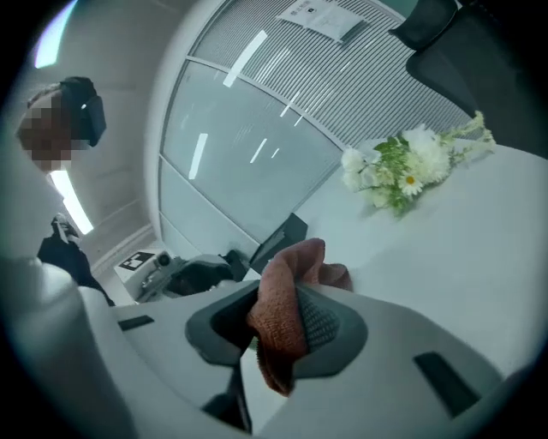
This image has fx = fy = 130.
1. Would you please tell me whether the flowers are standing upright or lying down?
Lying down on the table
2. Give me the depth of the spot at 325,147. Tell me briefly.
71.4 cm from the camera.
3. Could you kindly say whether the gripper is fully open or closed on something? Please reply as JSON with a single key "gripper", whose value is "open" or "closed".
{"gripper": "closed"}
4. Taking depth into account, what's the distance between the spot at 315,152 and the cloth at 283,316? Tell me briefly.
Approximately 86.5 cm.
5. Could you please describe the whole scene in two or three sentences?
A gripper is at work over a white table in what looks like an office, with a reddish-brown cloth between its dark fingertips. A bunch of white and pale yellow flowers with green leaves lies on the table, near a dark chair. Glass panels stand behind the table, and a person wearing a dark headset is on the left.
6. Report the depth value at the cloth at 283,316. Tell me briefly.
Roughly 6.8 cm.
